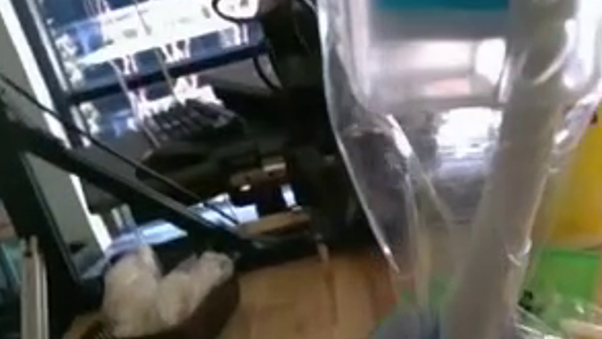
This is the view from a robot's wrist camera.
From this vantage point, how far off is the point at (161, 165)? [mm]
approx. 1114 mm
So is the point at (183, 284) further from the camera than 1400 mm, would you say?
no
please estimate depth for the point at (206, 31)
[mm]
approx. 3447 mm
